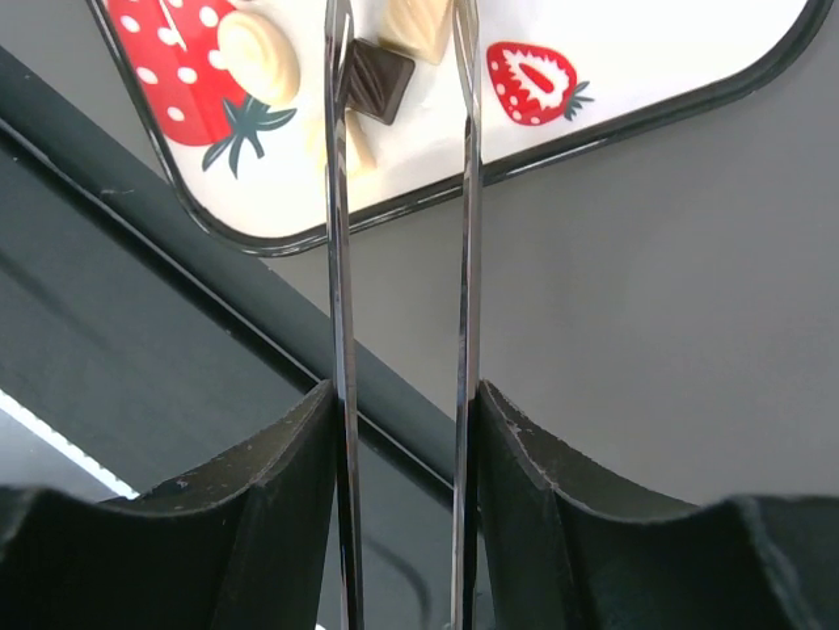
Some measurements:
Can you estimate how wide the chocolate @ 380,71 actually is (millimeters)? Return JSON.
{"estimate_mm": 23}
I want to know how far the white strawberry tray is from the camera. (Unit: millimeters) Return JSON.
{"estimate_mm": 201}
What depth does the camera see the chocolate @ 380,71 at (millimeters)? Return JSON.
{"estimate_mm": 201}
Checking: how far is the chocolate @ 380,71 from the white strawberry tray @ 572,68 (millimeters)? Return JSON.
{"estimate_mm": 76}
